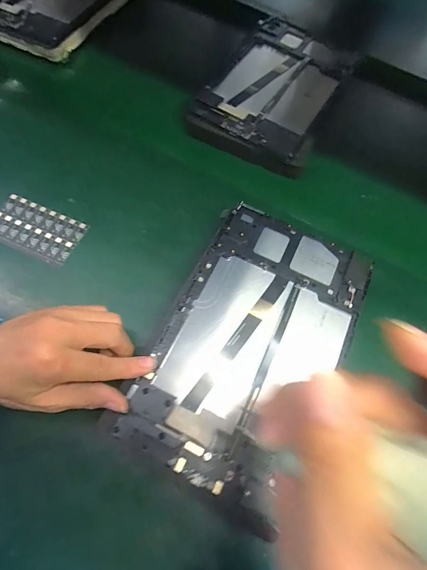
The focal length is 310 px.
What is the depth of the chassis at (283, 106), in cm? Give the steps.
Edges: (297, 28), (232, 154)
True span ≈ 19.1 cm
Span in the image = √((297 − 232)² + (154 − 28)²) = 142 px
Distance from the camera = focal length × true span / span in the image = 310 × 19.1 / 142 = 41.7 cm
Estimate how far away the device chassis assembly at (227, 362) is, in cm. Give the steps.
Edges: (356, 252), (203, 500)
True span ≈ 24.9 cm
Span in the image = √((356 − 203)² + (500 − 252)²) = 291 px
Distance from the camera = focal length × true span / span in the image = 310 × 24.9 / 291 = 26.5 cm
